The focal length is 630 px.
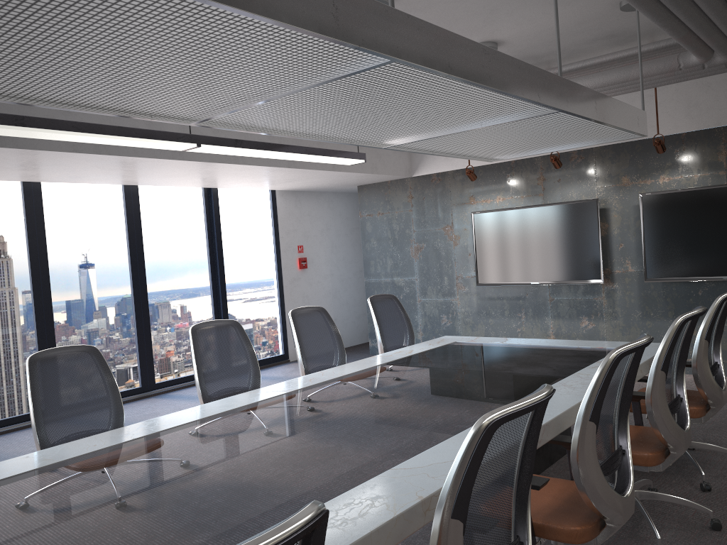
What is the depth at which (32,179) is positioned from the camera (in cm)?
639

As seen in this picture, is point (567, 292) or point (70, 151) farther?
point (567, 292)

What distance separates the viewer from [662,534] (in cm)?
323

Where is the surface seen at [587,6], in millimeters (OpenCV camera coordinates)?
(1757, -2092, 4940)

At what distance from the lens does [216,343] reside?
14.0ft

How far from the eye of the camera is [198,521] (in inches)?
79.1

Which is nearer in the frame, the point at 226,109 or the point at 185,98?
the point at 185,98

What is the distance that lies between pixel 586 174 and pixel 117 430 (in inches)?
230

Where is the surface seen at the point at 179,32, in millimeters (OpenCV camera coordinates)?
(-591, -771, 2020)

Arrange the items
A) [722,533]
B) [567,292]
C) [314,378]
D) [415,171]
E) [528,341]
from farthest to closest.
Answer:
[415,171]
[567,292]
[528,341]
[314,378]
[722,533]

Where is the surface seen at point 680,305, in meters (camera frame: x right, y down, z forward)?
(3.36, 0.35, 6.68)

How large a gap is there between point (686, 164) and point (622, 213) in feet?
2.64

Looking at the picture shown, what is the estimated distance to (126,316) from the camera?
751 cm

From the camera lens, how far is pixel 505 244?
7780mm

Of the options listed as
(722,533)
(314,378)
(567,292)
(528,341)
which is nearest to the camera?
(722,533)

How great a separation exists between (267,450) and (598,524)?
1.38 m

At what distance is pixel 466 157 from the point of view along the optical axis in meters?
5.42

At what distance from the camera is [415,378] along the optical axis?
3.94 metres

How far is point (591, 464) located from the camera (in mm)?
2323

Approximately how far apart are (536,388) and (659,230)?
13.2 ft

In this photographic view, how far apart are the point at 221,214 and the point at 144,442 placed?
231 inches

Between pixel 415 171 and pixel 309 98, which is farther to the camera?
pixel 415 171

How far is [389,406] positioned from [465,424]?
20.8 inches
